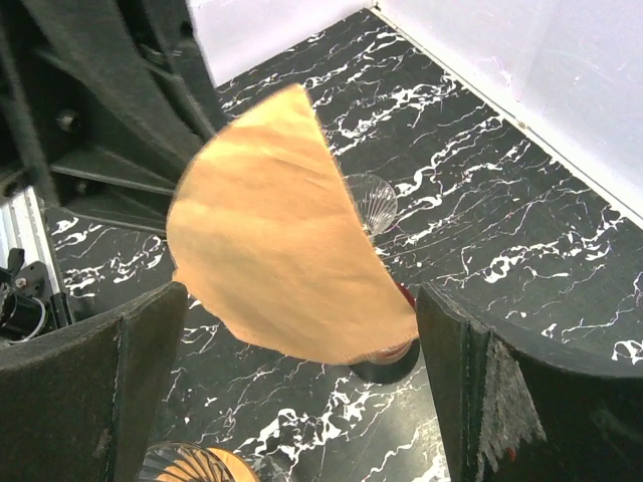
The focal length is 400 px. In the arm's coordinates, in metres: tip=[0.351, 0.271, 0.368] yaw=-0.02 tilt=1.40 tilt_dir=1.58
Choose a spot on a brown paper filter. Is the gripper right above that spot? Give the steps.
Brown paper filter: pixel (271, 248)
Spot straight below the gripper: (300, 289)
Gap right in the image ≈ -0.006 m
Gap up in the image ≈ 0.007 m
Image right, in the arm's axes = (cos(yaw), sin(yaw)) = (cos(-0.02), sin(-0.02)) = (1.000, -0.020)
Image up, in the arm's axes = (-sin(yaw), cos(yaw)) = (0.020, 1.000)
Move = gap right × image right + gap up × image up = -0.006 × (1.000, -0.020) + 0.007 × (0.020, 1.000) = (-0.006, 0.007) m
Target = tip + move = (0.351, 0.271) + (-0.006, 0.007) = (0.345, 0.278) m
Length of the move = √((-0.006)² + 0.007²) = 0.009 m
Lined up (within 0.02 m)? 0.009 < 0.02, so yes
